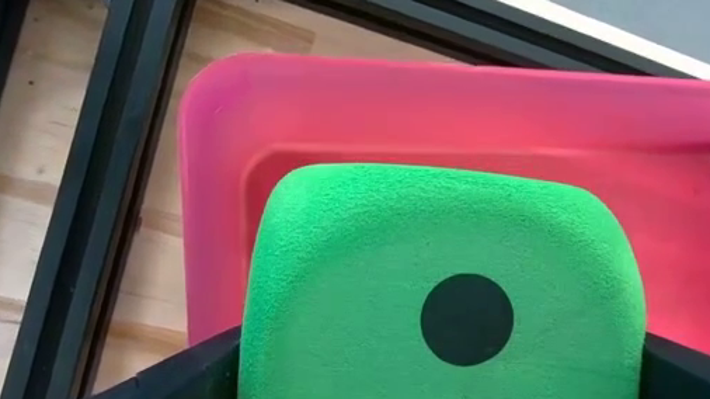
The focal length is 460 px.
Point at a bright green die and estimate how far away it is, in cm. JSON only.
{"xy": [437, 351], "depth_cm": 8.2}
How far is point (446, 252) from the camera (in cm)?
8.0
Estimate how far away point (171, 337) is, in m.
0.178
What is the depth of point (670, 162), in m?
0.221
